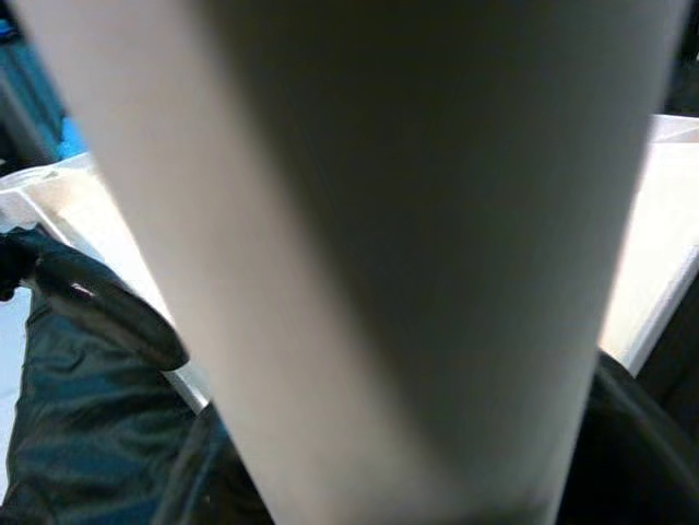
[request] What is the distance between the camera and the held leg at pixel (382, 219)?
1) 4.5 cm 2) 9.8 cm 3) 6.7 cm 4) 14.4 cm
[reply] 1
[request] How far away from the viewer does the spot at (514, 116) sit?
1) 4.5 cm 2) 8.2 cm
[reply] 1
[request] depth from camera for the spot at (595, 79)
1) 1.1 cm 2) 2.3 cm 3) 4.7 cm 4) 9.6 cm
[reply] 3
[request] How much distance lies between the held leg at pixel (382, 219) and the spot at (514, 116), point to point?
[reply] 1.7 cm
